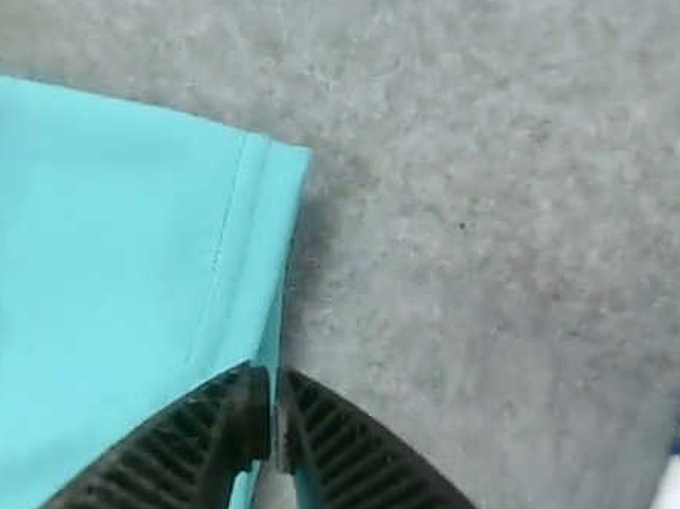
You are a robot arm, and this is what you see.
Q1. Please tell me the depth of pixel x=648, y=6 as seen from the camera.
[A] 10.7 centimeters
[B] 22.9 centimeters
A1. B

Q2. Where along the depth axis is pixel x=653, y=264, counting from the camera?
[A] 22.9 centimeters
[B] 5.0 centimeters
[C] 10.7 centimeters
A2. A

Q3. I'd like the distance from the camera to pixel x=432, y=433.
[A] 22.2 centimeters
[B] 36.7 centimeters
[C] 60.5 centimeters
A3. A

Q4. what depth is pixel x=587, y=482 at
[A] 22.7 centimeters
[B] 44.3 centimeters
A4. A

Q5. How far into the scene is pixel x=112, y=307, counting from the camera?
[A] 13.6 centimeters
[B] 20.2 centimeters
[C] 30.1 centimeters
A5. B

